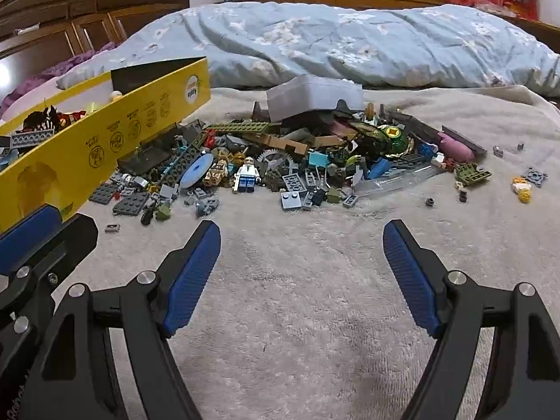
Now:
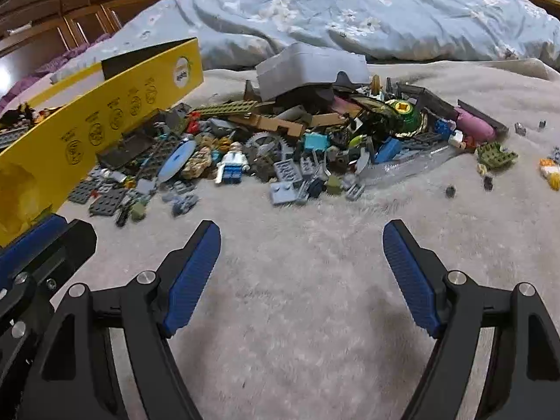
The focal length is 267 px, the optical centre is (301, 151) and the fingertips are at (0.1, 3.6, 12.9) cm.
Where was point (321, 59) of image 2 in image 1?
[325, 88]
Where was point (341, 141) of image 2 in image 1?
[339, 160]
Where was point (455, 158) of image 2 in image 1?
[436, 176]
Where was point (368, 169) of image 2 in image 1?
[362, 183]
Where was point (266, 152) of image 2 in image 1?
[275, 167]
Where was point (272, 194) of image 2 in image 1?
[282, 201]
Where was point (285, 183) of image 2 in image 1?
[292, 193]
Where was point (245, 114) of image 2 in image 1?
[257, 133]
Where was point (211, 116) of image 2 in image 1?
[226, 133]
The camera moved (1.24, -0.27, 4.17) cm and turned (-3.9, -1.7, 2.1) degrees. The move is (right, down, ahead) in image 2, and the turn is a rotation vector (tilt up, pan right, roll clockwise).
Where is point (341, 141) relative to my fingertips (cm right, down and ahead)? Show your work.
In image 1: (339, 160)
Lens distortion: small
Corrected for the turn = (339, 160) rotated by (3.9, 1.7, -2.1) degrees = (347, 140)
Parallax in x = 347 - 341 = 6 px, too small to triangulate
Depth by eye ~ 21.9 cm
Right of the camera = (x - centre x) * depth / focal length = (341 - 301) * 21.9 / 267 = 3.3 cm
Down from the camera = (y - centre y) * depth / focal length = (141 - 151) * 21.9 / 267 = -0.8 cm
From the fingertips = (right, down, depth) - fingertips = (3.3, -0.8, 21.9) - (0.1, 3.6, 12.9) = (3.2, -4.4, 9.0) cm
Is that point where the fingertips would close? no
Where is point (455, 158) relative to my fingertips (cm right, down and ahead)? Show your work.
In image 1: (436, 176)
Lens distortion: too large to triangulate
Depth by eye ~ 21.0 cm
Right of the camera ~ 13.8 cm
Down from the camera ~ 0.6 cm
From the fingertips = (right, down, depth) - fingertips = (13.8, 0.6, 21.0) - (0.1, 3.6, 12.9) = (13.7, -3.0, 8.1) cm
Is that point where the fingertips would close? no
